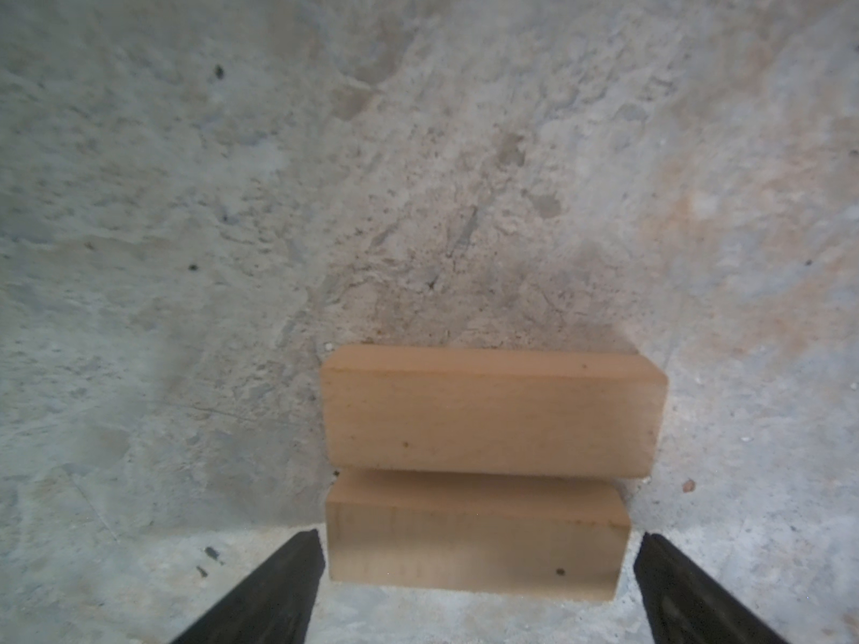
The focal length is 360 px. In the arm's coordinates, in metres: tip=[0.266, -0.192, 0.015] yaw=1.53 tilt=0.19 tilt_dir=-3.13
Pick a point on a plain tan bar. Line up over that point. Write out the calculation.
Plain tan bar: pixel (477, 535)
Where the gripper would land: (476, 552)
Error right in the picture ≈ 0.000 m
Error up in the picture ≈ 0.008 m
Picture right, in the arm's axes = (cos(yaw), sin(yaw)) = (cos(1.53), sin(1.53)) = (0.041, 0.999)
Picture up, in the arm's axes = (-sin(yaw), cos(yaw)) = (-0.999, 0.041)
Move = error right · picture right + error up · picture up = 0.000 · (0.041, 0.999) + 0.008 · (-0.999, 0.041) = (-0.008, 0.000) m
Target = tip + move = (0.266, -0.192) + (-0.008, 0.000) = (0.258, -0.192) m
Distance to move = √((-0.008)² + 0.000²) = 0.008 m
Already lined up (within 0.02 m)? 0.008 < 0.02, so yes
